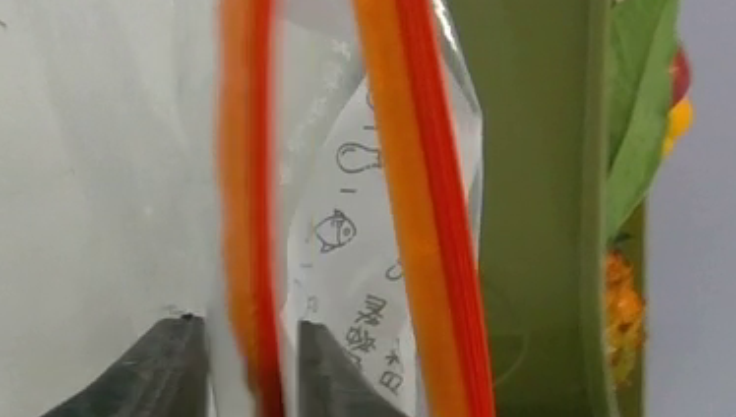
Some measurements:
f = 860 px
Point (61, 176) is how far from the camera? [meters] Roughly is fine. 0.31 meters, roughly.
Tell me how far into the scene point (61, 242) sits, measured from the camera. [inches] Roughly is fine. Looks like 12 inches.
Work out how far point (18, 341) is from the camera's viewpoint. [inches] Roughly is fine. Its depth is about 11 inches.
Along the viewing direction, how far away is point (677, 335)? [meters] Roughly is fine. Approximately 0.81 meters.
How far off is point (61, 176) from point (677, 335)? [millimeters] Somewhere around 654 millimeters.
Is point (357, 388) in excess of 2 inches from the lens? yes
